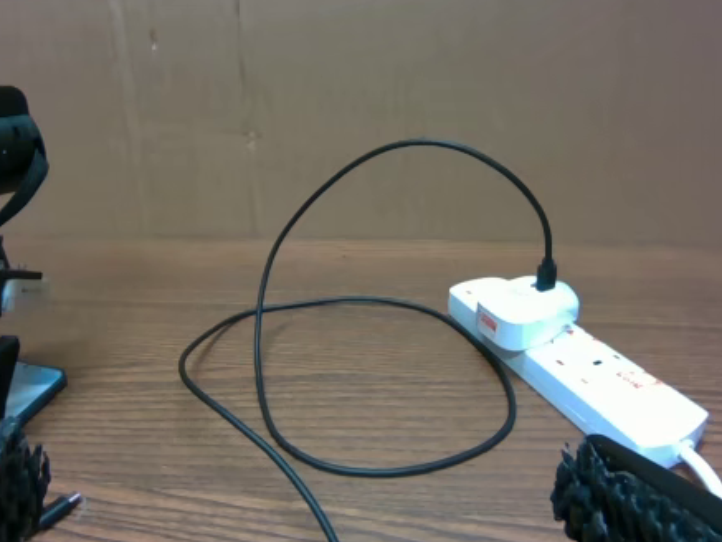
camera to the point at [113, 9] distance pls
54.9 cm
Report the depth value at the point at [346, 370].
41.3 cm
Tell me how far into the scene the point at [562, 430] sits, measured from the camera.
35.7 cm
Can you tell if the point at [650, 5] is closer to the camera than the point at [118, 136]?
yes
Roughly how far is the point at [118, 136] from the point at [650, 5] in the actual scene?
57.1 cm
how far away is the point at [701, 48] from the camera in this shot
53.4 cm
Find the depth of the point at [645, 184].
59.2 cm
